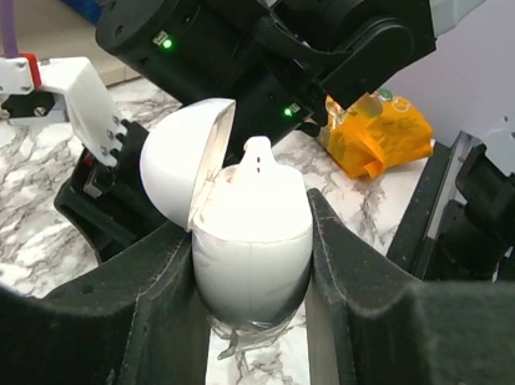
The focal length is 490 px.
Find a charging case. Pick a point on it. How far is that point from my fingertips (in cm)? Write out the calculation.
Where the fingertips would meet: pixel (260, 199), depth ≈ 14.9 cm
Charging case: pixel (246, 212), depth ≈ 9.5 cm
Forward = object depth − fingertip depth = 9.5 − 14.9 = -5.4 cm
Right of the fingertips ≈ 0.0 cm
Down from the fingertips ≈ -0.4 cm
Total distance = √(forward² + right² + down²) = √((-5.4)² + 0.0² + (-0.4)²) = 5.4 cm
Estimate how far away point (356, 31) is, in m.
0.25
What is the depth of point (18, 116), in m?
0.27
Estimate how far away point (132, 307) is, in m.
0.07
